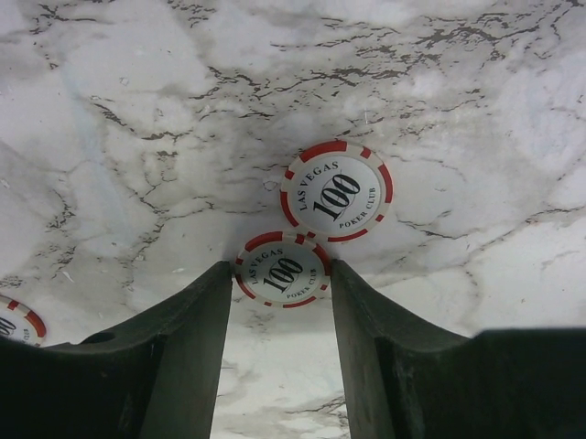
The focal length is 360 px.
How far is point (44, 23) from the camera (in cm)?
10.3
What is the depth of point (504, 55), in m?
0.105
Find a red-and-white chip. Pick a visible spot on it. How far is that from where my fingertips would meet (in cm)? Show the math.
Where the fingertips would meet: pixel (280, 269), depth ≈ 14.9 cm
Red-and-white chip: pixel (336, 191), depth ≈ 13.0 cm
Ahead = object depth − fingertip depth = 13.0 − 14.9 = -1.9 cm
Right of the fingertips ≈ 2.1 cm
Down from the fingertips ≈ -3.0 cm
Straight-line distance = √(ahead² + right² + down²) = √((-1.9)² + 2.1² + (-3.0)²) = 4.1 cm
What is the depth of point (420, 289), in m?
0.158
